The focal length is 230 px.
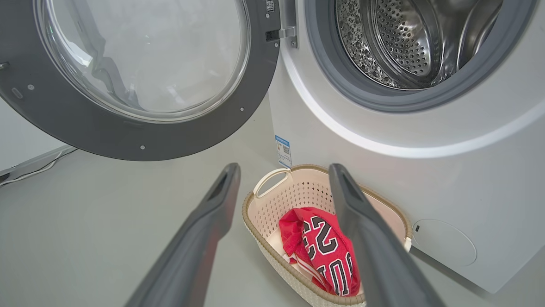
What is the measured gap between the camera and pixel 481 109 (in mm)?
278

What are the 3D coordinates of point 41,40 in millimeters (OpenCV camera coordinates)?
(-290, -142, 268)

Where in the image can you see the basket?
[299, 191]

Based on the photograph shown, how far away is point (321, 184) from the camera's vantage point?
536 millimetres

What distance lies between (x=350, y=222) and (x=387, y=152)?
0.37 meters

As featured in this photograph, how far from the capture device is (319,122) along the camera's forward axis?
0.49 metres

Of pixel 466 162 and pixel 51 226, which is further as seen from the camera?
pixel 51 226

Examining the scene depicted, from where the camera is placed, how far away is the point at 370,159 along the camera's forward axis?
1.415 ft

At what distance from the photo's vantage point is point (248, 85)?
440 mm

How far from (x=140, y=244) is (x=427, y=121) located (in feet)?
2.23

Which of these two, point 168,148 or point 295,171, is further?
point 295,171

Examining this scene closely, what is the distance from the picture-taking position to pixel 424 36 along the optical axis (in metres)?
0.57

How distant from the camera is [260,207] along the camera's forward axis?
493 millimetres

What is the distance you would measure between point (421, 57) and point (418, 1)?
0.447 ft

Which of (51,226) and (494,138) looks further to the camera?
(51,226)

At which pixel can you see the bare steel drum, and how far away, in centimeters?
[395,39], 62.4 centimeters

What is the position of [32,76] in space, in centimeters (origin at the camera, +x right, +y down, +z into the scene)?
(-31.2, -10.0, 27.9)

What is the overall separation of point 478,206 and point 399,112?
6.98 inches

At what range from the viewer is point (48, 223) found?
0.67 meters

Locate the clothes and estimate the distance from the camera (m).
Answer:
(317,252), 0.407 m

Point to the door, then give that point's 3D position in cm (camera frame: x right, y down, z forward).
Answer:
[118, 135], at (-25.3, -3.0, 36.9)
